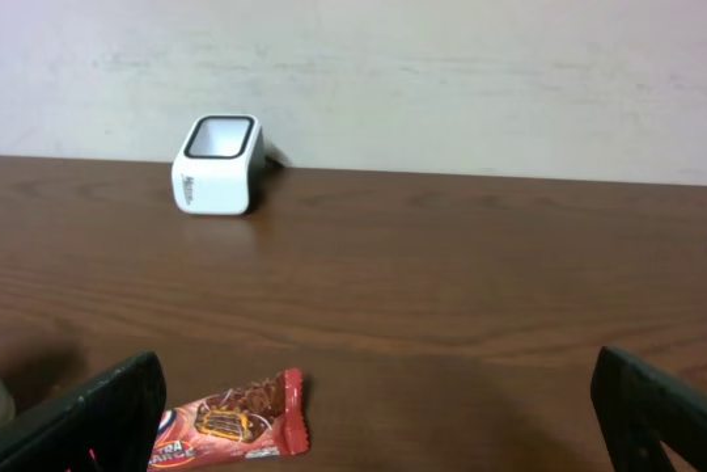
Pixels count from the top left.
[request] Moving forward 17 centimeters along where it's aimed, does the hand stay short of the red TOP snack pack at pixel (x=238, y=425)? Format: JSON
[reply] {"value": false}
